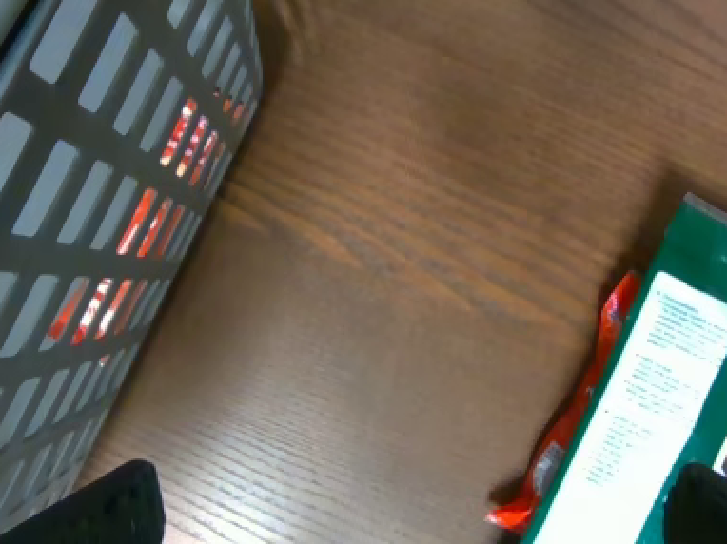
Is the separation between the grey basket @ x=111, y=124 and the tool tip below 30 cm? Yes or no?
Yes.
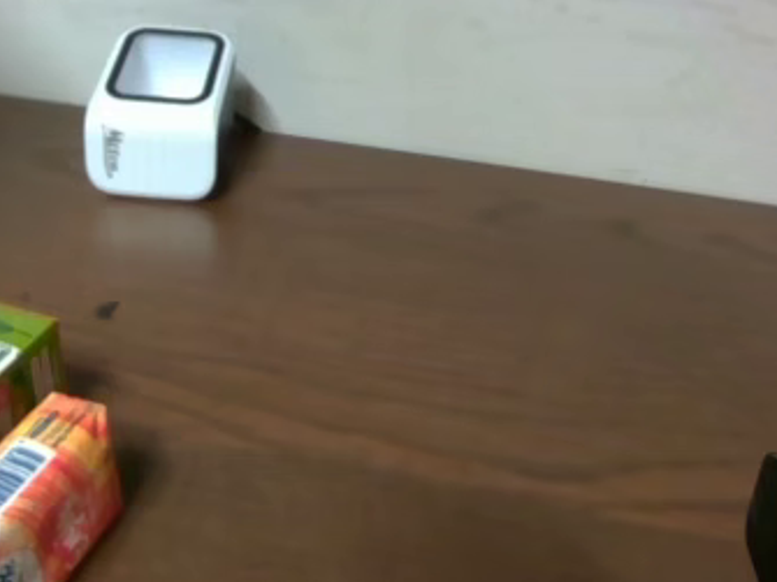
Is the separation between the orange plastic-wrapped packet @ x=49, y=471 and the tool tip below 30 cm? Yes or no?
Yes.
